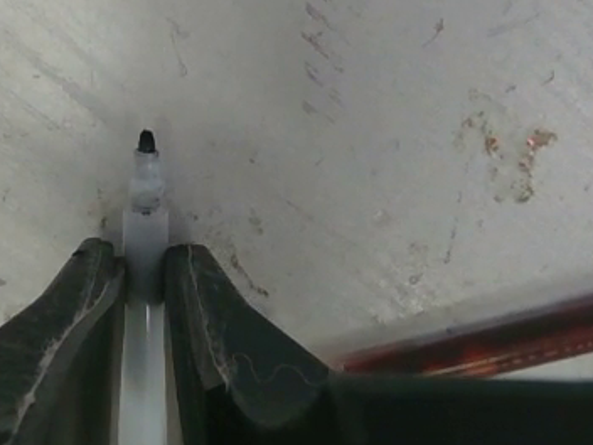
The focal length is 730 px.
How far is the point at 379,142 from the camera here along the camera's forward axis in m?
0.14

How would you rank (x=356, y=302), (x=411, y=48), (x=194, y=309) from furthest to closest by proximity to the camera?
(x=356, y=302) → (x=411, y=48) → (x=194, y=309)

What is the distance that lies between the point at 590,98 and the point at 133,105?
0.278 feet

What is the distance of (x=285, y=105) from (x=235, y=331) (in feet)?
0.19

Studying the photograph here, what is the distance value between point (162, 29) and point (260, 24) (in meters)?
0.02

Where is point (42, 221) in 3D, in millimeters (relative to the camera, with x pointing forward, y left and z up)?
(146, 52, 0)

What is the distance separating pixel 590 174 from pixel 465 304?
1.40 inches

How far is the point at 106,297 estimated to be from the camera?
109 mm

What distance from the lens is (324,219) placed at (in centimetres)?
15.2

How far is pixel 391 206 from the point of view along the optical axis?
5.97 inches

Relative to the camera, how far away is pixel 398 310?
0.16 m

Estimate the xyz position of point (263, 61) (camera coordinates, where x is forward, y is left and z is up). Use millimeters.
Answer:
(135, 6, 30)

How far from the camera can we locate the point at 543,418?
0.04m

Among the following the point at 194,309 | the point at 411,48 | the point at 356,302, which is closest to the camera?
the point at 194,309

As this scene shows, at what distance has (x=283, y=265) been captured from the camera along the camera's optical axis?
0.16 m

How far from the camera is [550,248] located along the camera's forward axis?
159 mm

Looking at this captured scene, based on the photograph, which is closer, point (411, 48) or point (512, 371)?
point (411, 48)

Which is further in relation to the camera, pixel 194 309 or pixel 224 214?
pixel 224 214

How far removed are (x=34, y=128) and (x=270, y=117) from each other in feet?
0.15

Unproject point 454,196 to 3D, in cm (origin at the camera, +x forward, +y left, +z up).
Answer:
(15.2, -3.0, 0.5)

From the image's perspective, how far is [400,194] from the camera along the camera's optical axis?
151 mm

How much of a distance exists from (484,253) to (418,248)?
1.3 cm

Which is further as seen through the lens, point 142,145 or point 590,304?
point 590,304
